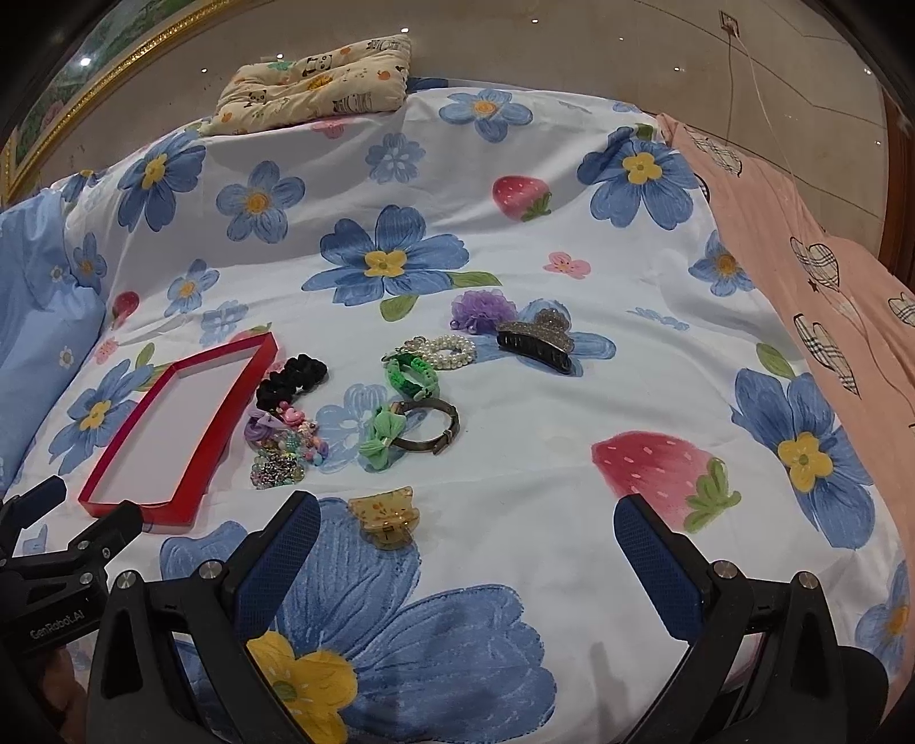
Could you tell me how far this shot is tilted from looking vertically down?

55 degrees

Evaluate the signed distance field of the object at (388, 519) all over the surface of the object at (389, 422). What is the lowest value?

5.0 cm

